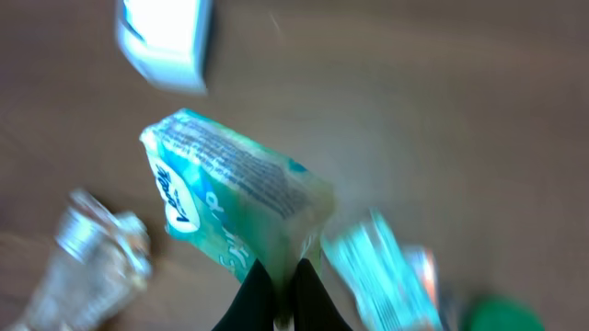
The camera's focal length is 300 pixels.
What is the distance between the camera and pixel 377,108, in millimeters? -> roughly 385 mm
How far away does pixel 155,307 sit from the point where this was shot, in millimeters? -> roughly 349 mm
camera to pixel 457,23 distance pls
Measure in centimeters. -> roughly 40.2 cm
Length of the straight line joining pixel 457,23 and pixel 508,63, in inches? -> roughly 3.4 in
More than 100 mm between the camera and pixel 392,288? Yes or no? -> yes
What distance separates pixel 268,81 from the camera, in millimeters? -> roughly 397 mm
